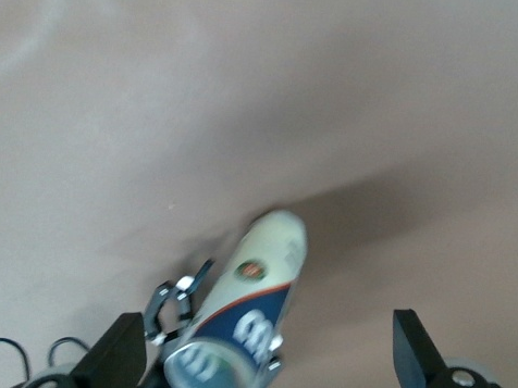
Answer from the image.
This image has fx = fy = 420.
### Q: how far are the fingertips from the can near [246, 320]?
The fingertips are 19.8cm from the can near [246, 320].

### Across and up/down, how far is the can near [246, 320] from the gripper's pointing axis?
Move the gripper 3.0cm left and 8.9cm down.

